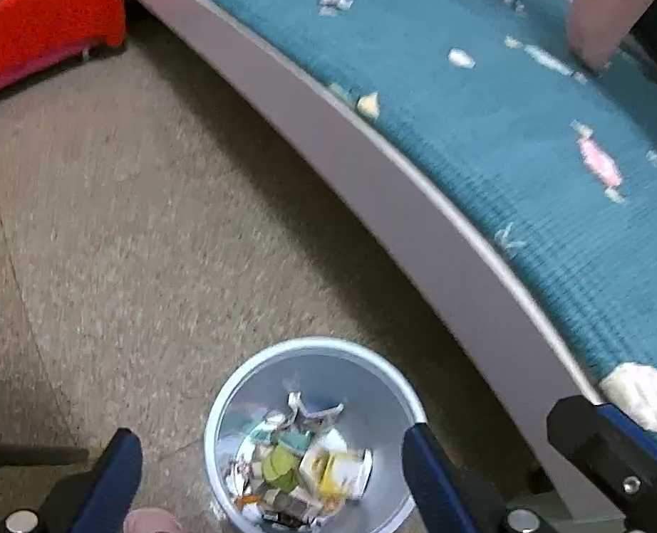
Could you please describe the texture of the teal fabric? Ribbed, with fine raised lines
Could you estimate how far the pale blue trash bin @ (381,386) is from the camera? roughly 51.2 cm
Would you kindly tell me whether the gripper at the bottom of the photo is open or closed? Open
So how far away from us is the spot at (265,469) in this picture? roughly 58.7 cm
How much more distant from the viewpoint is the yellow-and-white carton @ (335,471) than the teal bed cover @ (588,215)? roughly 13.2 cm
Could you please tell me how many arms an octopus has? An octopus has eight arms.
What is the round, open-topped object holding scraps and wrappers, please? A trash bin
